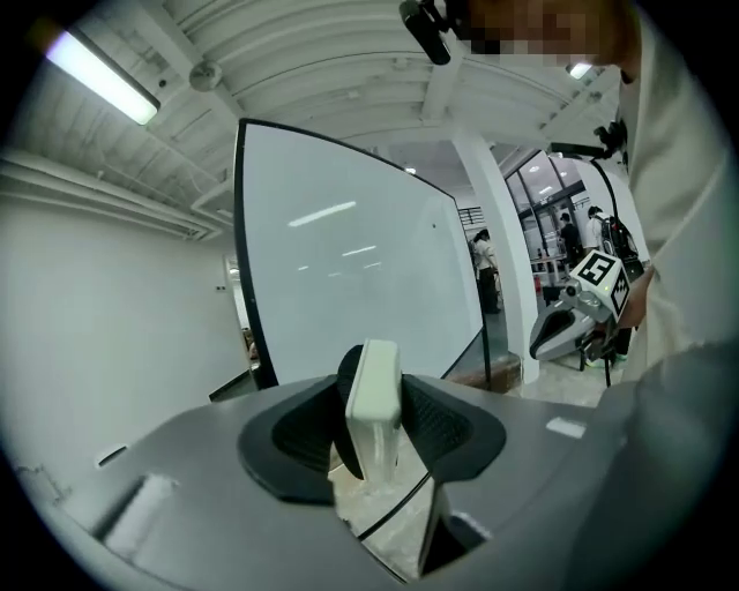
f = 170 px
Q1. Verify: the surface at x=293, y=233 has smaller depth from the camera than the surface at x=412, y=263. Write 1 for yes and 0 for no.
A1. 1

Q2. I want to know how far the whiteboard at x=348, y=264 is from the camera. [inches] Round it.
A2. 17

